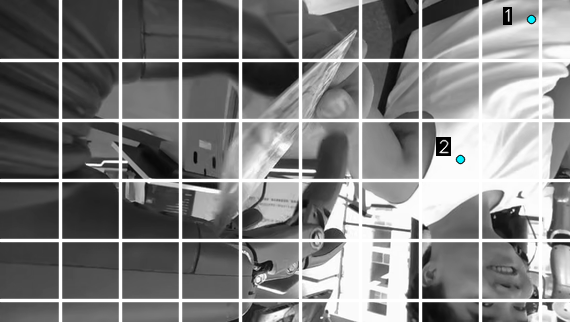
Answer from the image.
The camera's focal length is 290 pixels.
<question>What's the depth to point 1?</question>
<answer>0.515 m</answer>
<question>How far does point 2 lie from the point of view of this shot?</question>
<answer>0.511 m</answer>
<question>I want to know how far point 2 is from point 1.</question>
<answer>0.283 m</answer>
